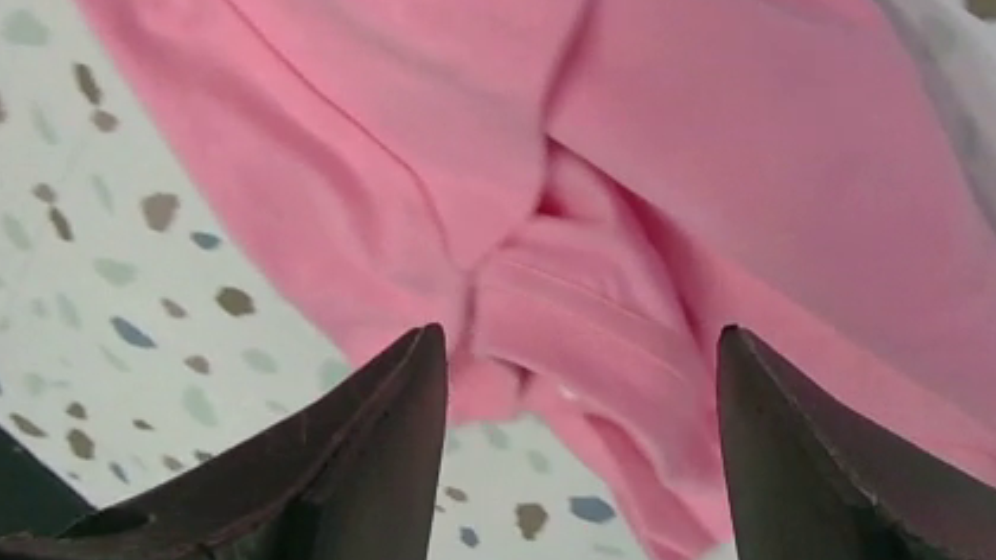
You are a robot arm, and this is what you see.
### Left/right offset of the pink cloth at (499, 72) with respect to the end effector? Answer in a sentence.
In the left-right direction, the pink cloth is displaced from the claw by 0.7 in left.

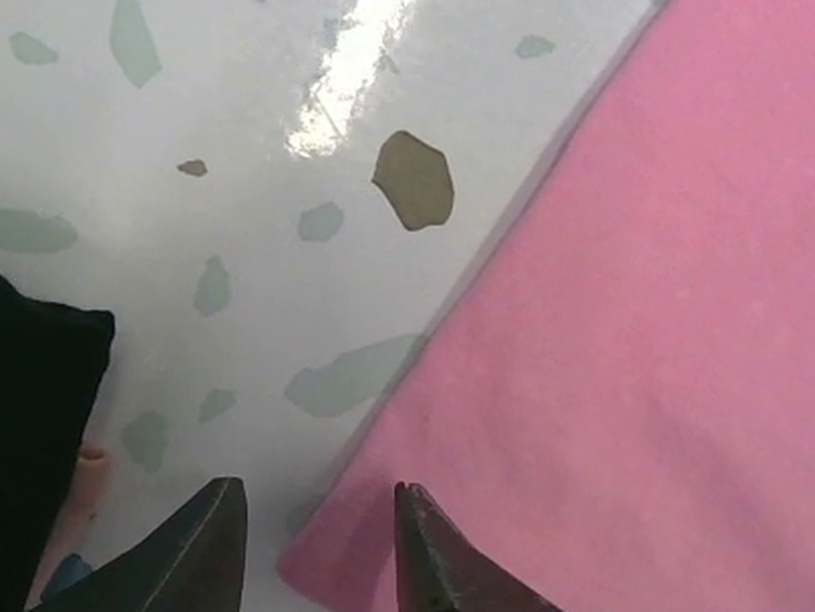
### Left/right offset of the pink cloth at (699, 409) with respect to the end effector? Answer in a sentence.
In the left-right direction, the pink cloth at (699, 409) is displaced from the claw by 3.1 in right.

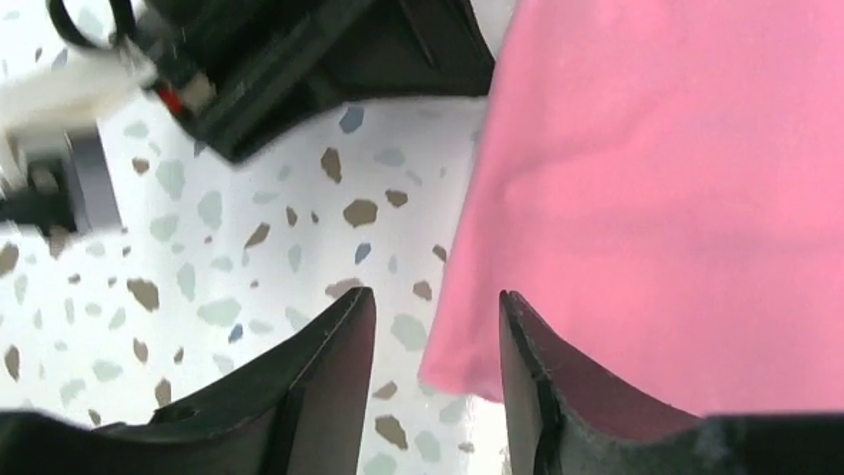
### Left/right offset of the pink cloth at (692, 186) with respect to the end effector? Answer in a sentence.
In the left-right direction, the pink cloth is displaced from the claw by 4.0 in right.

